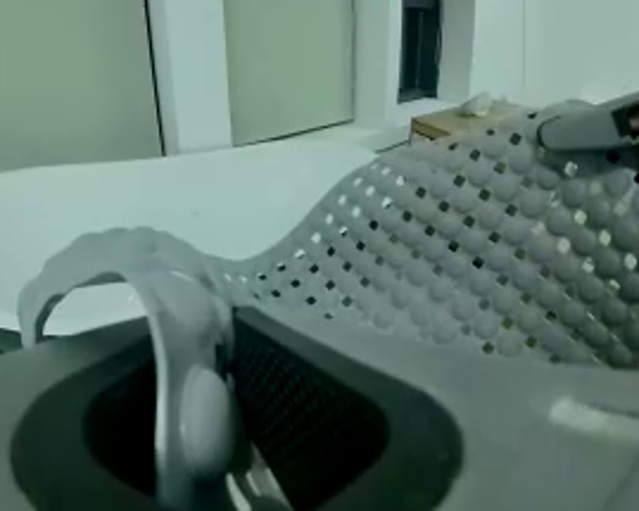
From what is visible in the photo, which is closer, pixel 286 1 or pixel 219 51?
pixel 219 51

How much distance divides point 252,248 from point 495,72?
1780 millimetres

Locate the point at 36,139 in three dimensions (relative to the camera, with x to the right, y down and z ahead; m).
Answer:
(-0.827, -0.298, 0.809)

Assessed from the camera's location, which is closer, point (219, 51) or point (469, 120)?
point (219, 51)

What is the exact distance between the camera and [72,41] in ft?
2.397

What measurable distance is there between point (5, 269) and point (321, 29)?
1.356 m

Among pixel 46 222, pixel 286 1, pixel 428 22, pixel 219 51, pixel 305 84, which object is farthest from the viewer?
pixel 428 22

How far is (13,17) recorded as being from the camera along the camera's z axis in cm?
58.2

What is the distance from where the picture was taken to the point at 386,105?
4.905ft

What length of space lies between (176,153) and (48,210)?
45.6 centimetres

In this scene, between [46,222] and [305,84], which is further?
[305,84]

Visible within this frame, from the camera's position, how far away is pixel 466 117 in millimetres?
1389

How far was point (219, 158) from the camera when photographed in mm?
1047

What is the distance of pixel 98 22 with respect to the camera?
751mm

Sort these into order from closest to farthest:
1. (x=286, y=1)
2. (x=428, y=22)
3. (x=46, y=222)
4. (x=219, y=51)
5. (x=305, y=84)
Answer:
(x=46, y=222)
(x=219, y=51)
(x=286, y=1)
(x=305, y=84)
(x=428, y=22)

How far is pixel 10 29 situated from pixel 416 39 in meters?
1.972

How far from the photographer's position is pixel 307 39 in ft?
4.065

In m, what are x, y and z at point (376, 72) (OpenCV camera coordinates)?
(0.277, -0.753, 1.429)

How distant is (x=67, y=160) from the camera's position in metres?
0.910

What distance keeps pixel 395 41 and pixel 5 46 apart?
1445 millimetres

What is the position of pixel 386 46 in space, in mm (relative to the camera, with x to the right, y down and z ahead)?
(316, -826, 1338)

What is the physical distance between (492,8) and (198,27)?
5.628 ft

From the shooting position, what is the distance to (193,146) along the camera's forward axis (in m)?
1.046
